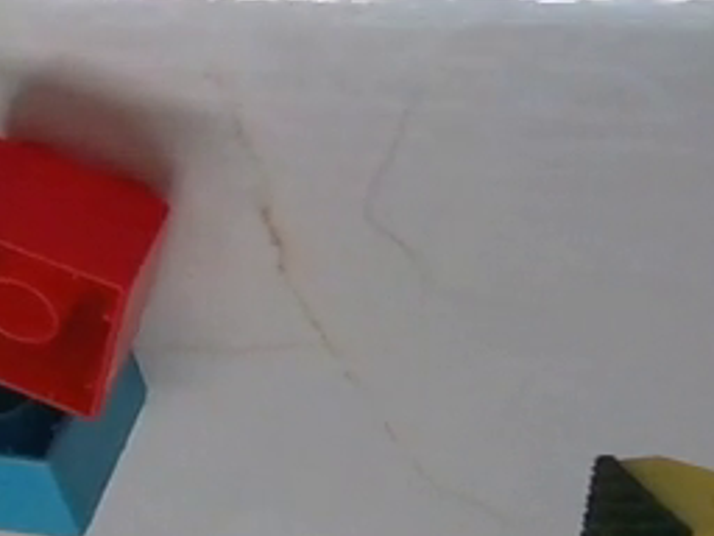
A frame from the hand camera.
Between pixel column 266, row 462 and pixel column 595, row 235, what's the distance, in metres? A rough figure will do. Leave out the unit.
Answer: 0.08
Assess if pixel column 266, row 462 is at a larger distance from the camera than the red lego at column 43, row 272.
Answer: yes
Give me the direct distance from pixel column 561, row 9 to the red lego at column 43, row 272. Answer in metres. A rough figure will do. Leave out the unit.
Answer: 0.08
Where along the depth axis is pixel column 163, row 216, counting from the camera, in metres? A rough figure will do. Leave out the unit.
Answer: 0.16
What's the depth to pixel column 57, row 434, in metres? A rough figure will do. Leave out the unit.
Answer: 0.17
At what distance from the camera does pixel column 185, row 233 appear, in metres? A rough figure will do. Leave out the unit.
Answer: 0.17
How far does pixel column 595, row 235 lie from the point of view of this shot, in metres? A rough figure will do. Leave out the unit.
Answer: 0.16
Could you estimate how far pixel column 561, row 9 is from the camera, in metres? A rough figure will do. Leave out the unit.
Answer: 0.14
